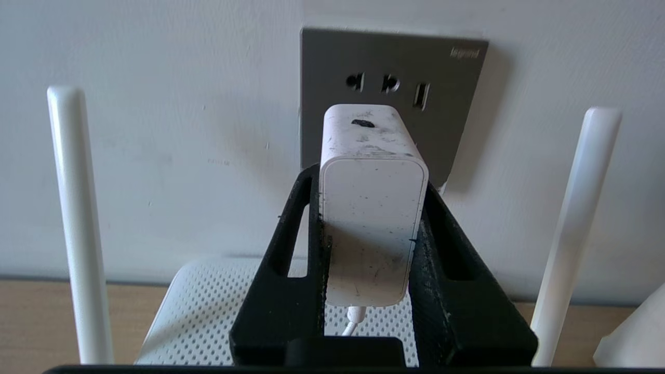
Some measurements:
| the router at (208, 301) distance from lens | 22.7 cm |
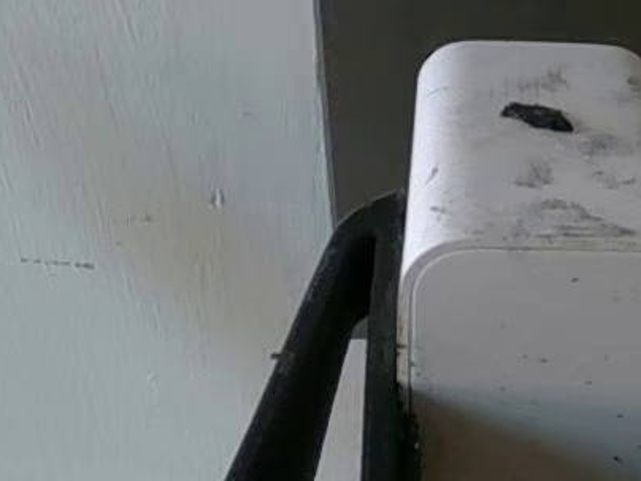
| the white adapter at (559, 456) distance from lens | 10.0 cm |
